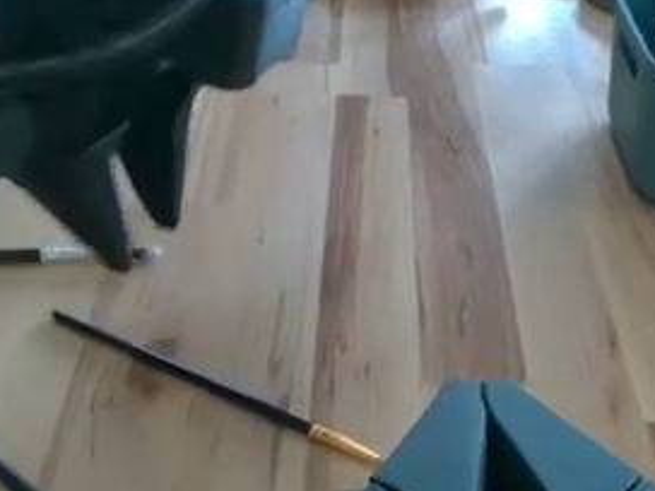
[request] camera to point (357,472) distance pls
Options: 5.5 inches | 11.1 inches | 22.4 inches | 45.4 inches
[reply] 11.1 inches
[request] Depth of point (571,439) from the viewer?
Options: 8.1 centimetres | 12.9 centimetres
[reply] 8.1 centimetres
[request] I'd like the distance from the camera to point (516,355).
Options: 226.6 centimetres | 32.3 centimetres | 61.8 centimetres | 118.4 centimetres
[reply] 32.3 centimetres
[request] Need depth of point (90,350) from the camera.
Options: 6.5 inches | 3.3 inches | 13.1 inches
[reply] 13.1 inches
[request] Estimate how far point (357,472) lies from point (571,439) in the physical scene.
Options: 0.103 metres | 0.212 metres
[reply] 0.212 metres
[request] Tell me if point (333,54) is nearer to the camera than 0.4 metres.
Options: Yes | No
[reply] No
